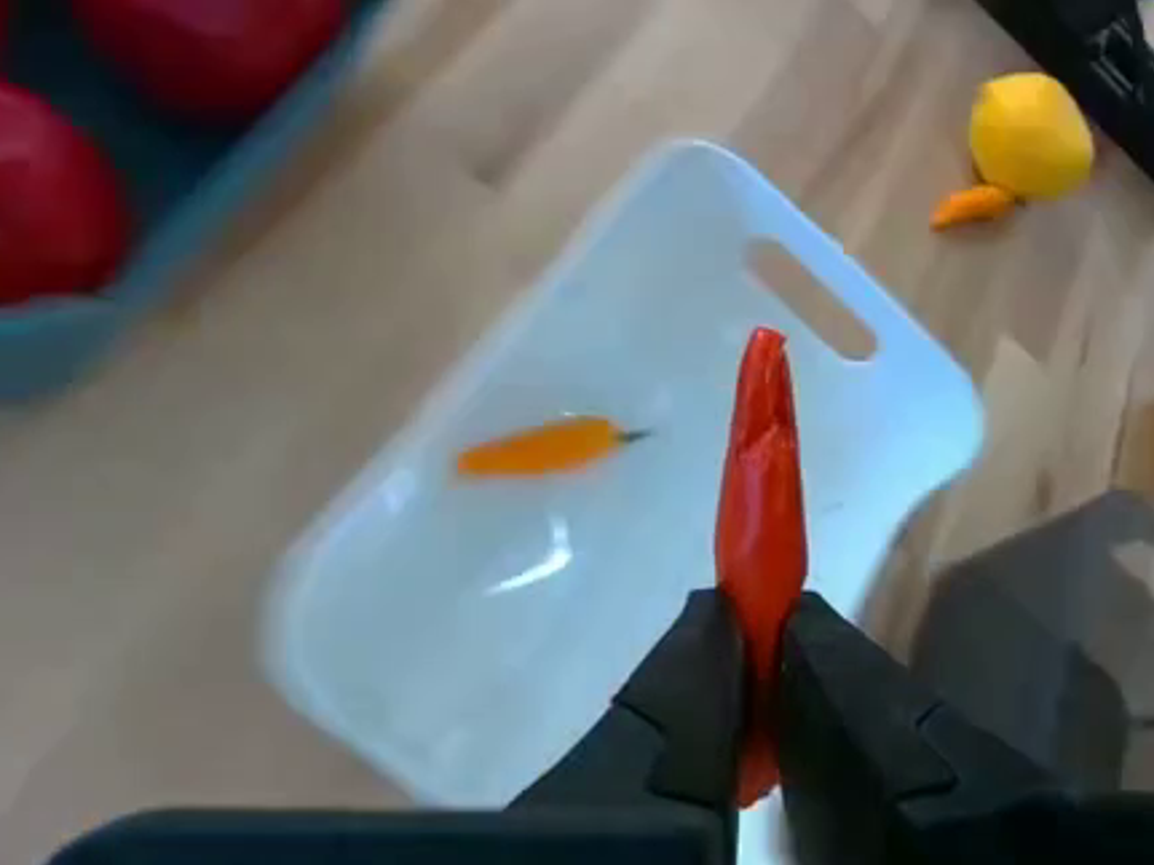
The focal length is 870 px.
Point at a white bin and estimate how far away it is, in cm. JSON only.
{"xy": [617, 346], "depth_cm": 31.2}
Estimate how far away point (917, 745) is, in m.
0.066
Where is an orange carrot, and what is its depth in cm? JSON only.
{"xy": [539, 445], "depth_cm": 28.7}
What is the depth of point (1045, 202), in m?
0.456
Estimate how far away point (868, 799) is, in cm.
6.2
